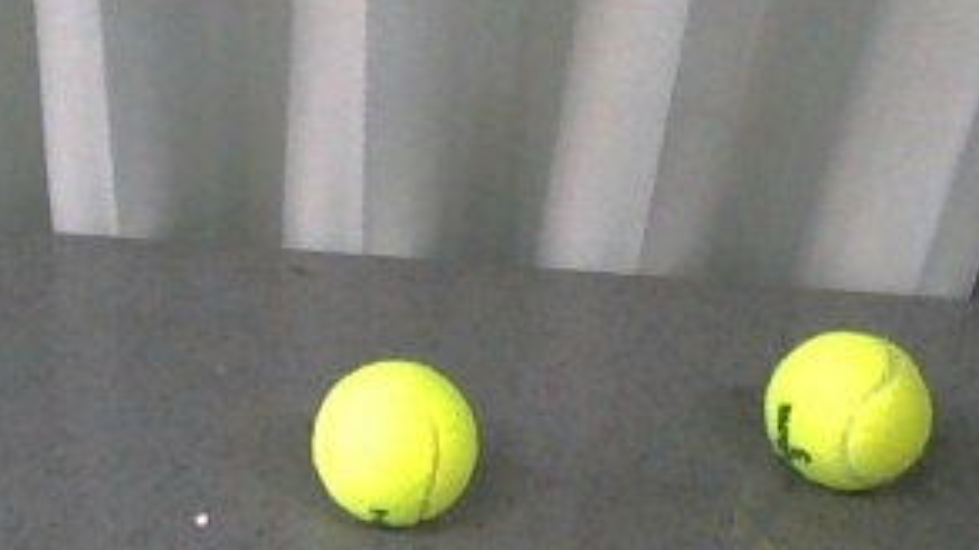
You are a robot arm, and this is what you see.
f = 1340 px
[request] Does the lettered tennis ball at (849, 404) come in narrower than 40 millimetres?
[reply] no
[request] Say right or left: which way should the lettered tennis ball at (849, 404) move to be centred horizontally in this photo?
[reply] left
